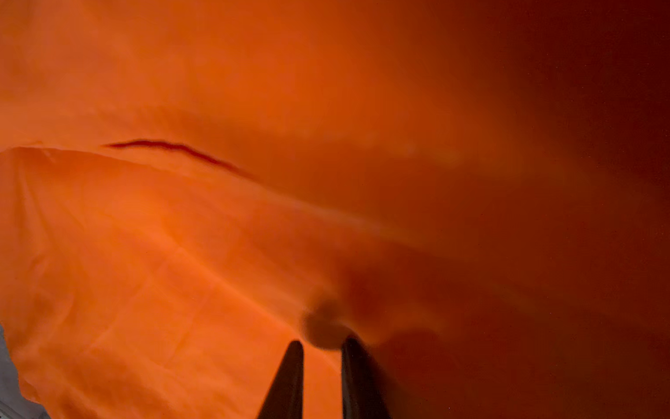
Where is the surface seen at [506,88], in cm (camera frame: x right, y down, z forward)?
(3.6, -2.4, 6.3)

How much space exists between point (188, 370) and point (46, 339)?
0.15 meters

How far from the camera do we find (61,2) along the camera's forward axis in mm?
80

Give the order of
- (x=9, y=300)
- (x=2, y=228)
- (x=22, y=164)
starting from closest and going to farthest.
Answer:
(x=22, y=164) < (x=2, y=228) < (x=9, y=300)

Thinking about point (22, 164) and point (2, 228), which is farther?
point (2, 228)

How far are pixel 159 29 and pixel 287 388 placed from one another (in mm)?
90

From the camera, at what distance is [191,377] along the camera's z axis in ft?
0.45

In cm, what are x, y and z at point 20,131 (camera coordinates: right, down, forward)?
(-12.2, -2.8, 10.6)

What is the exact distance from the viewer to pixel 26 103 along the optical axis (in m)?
0.10

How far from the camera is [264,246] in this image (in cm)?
10.1

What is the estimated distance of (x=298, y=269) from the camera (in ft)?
0.33

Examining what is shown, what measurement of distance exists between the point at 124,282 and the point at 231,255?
0.232ft

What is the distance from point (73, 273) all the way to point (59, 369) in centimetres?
10.8

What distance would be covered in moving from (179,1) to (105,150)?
5.7 cm

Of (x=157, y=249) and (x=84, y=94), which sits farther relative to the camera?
(x=157, y=249)

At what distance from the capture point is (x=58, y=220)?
0.456 ft

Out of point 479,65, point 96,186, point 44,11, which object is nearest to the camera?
point 479,65

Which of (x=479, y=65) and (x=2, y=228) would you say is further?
(x=2, y=228)

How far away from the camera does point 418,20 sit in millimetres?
61

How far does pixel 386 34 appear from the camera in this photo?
63 millimetres

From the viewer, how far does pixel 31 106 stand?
0.10m

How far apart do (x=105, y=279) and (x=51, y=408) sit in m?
0.20

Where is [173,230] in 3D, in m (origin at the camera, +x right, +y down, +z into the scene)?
(-0.060, 0.007, 0.107)
